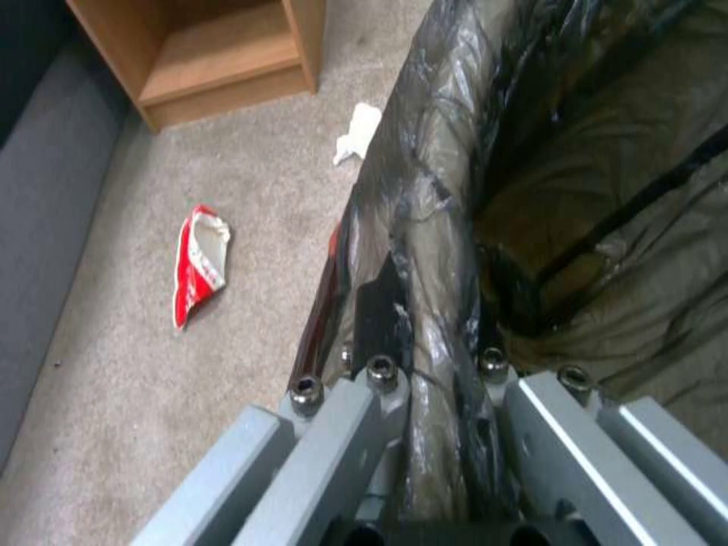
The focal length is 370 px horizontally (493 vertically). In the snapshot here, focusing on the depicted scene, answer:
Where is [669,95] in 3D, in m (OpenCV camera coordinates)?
(0.165, -0.075, 0.200)

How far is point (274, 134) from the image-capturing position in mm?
768

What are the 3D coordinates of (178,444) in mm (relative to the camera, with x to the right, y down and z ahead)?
(-262, 174, 531)

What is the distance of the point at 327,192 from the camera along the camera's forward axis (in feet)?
2.192

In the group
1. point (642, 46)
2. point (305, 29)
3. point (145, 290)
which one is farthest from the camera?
point (305, 29)

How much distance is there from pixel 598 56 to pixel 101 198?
0.924 meters

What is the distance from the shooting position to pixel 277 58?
758 millimetres

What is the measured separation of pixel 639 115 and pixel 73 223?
89.1cm

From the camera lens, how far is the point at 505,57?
0.423 ft

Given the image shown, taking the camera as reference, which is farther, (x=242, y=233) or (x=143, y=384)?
(x=242, y=233)

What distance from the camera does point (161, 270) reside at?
68.1 centimetres

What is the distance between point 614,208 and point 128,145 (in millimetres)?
969

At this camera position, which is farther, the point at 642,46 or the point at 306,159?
the point at 306,159

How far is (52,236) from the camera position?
68.0cm

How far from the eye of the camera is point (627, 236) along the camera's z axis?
237 mm

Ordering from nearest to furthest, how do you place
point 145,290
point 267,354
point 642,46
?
1. point 642,46
2. point 267,354
3. point 145,290

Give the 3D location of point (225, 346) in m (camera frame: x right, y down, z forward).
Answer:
(-0.213, 0.077, 0.581)

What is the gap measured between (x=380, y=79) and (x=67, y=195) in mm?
635

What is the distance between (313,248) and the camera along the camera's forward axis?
62.3 cm

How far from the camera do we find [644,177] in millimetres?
224

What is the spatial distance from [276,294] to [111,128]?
57.4 centimetres

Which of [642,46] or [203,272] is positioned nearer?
[642,46]

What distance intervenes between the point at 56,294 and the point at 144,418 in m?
0.296
